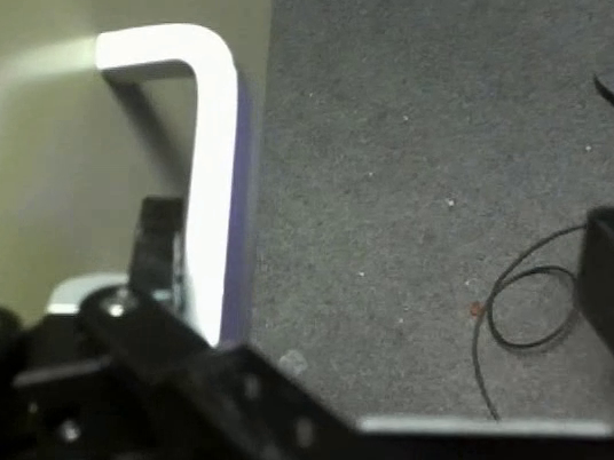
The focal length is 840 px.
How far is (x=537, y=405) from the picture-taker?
121.8cm

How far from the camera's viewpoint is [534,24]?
1.406 m

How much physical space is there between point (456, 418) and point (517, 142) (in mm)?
432

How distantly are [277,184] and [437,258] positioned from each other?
1.001 feet

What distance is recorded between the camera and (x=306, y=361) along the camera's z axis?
132.7 cm

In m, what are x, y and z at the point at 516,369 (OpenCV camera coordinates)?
(0.287, 0.192, 1.238)

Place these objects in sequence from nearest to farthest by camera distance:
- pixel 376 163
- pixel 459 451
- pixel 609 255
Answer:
pixel 459 451, pixel 609 255, pixel 376 163

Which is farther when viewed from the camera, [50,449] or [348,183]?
[348,183]

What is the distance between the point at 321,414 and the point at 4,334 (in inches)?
1.74

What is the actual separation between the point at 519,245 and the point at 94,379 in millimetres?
1229

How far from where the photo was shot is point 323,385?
4.284 ft

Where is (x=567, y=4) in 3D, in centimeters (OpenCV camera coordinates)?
(41.9, -37.0, 140.2)

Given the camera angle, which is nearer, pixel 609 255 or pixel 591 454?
pixel 591 454

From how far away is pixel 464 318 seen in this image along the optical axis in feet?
4.200

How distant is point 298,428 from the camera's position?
0.294 ft

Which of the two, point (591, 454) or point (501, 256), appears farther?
point (501, 256)

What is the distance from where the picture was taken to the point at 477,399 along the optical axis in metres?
1.237

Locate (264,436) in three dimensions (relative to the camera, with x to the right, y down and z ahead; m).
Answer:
(-0.005, 0.021, 0.088)

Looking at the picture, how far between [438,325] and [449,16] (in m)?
0.536

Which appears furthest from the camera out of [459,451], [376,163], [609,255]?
[376,163]

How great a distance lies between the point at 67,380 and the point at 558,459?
0.201 ft

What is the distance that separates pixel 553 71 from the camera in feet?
4.496

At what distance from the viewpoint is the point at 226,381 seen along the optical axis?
0.096 m
